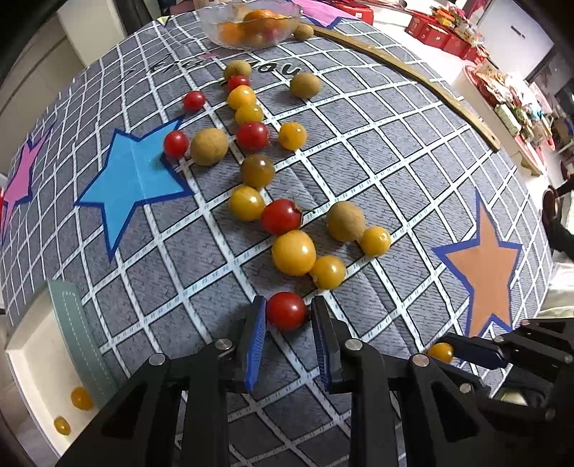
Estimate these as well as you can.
- Grasp planning: width of the dull yellow-green fruit seen at (345, 219) (inches)? Digits only.
= 0.9
- Tell me the distance between the camera and the red fruit seen at (252, 135). Measure in inches. Digits only.
= 5.3
- What's the distance from my viewpoint to the red cherry tomato seen at (286, 308) (inches)? Digits only.
= 4.4
- Camera distance of the dull yellow-green fruit seen at (345, 219) (inches)? Digits only.
= 4.8
